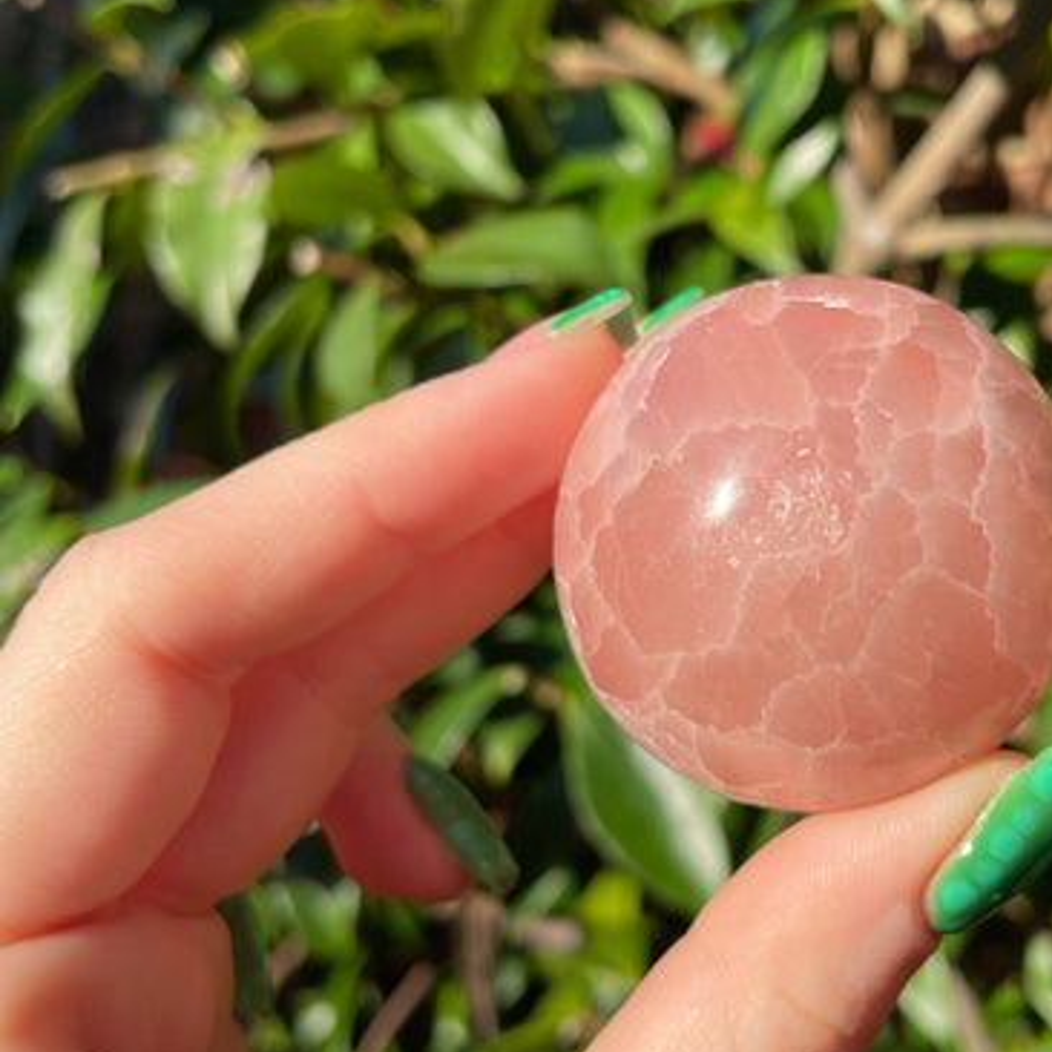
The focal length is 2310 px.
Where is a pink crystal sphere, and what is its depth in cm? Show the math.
Pixel: (820, 541)
Opposite edges: (630, 731), (1010, 357)
Size in pixels = sqrt((1010 - 630)^2 + (731 - 357)^2) = 533 px
Real size: about 5.4 cm
Depth = focal length * real size / size in pixels = 2310 * 5.4 / 533 = 23.4 cm
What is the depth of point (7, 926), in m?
0.247
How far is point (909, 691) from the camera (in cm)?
23.1
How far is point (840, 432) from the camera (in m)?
0.233
